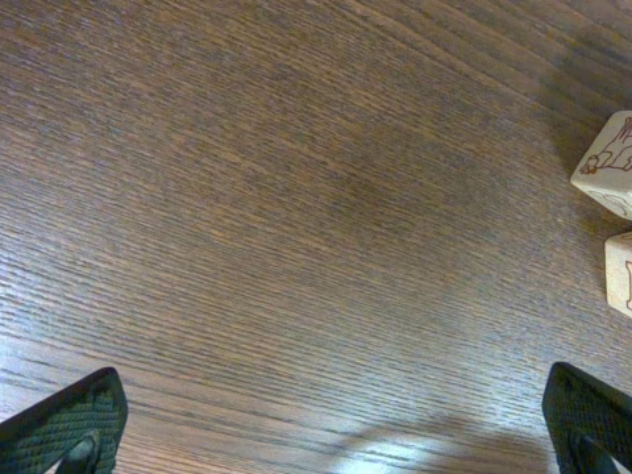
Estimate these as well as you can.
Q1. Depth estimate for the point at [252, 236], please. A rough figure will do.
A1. 15 centimeters

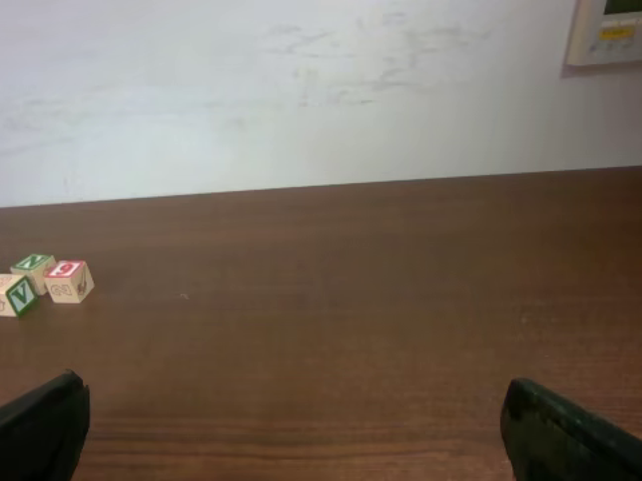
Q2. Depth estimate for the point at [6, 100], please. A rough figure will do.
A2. 55 centimeters

